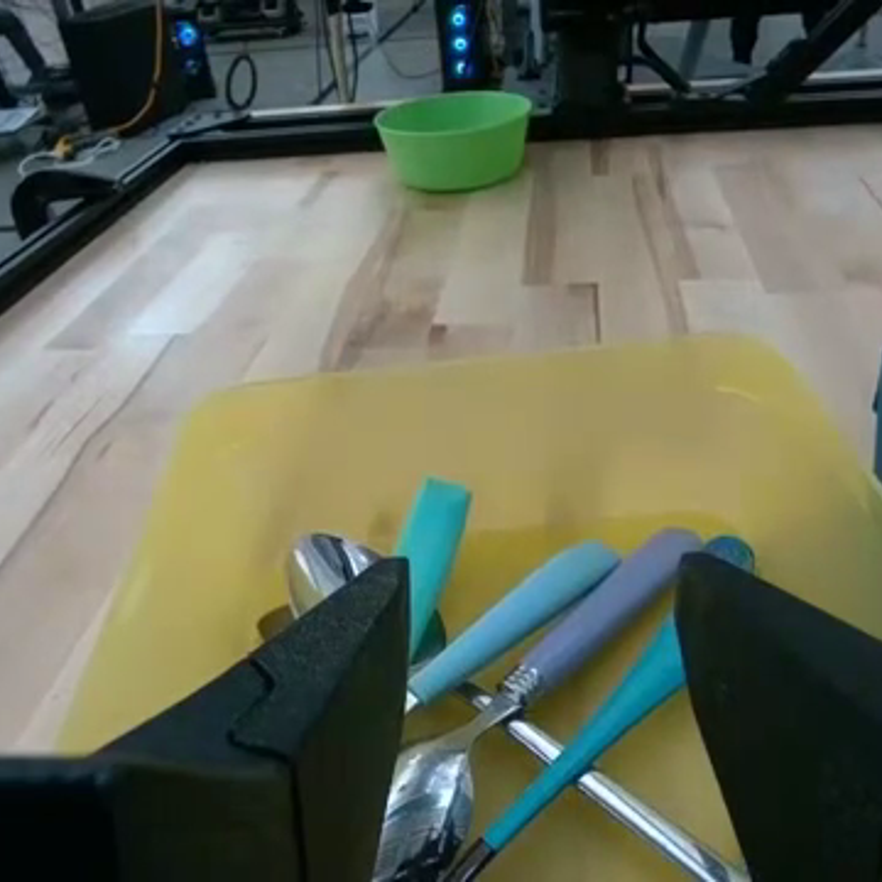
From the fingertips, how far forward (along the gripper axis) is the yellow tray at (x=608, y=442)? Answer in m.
0.150 meters in the pointing direction.

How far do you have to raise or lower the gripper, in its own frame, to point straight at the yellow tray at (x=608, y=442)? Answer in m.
The gripper should go 0.032 meters down.

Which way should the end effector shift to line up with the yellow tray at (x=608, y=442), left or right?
Right for the yellow tray at (x=608, y=442).

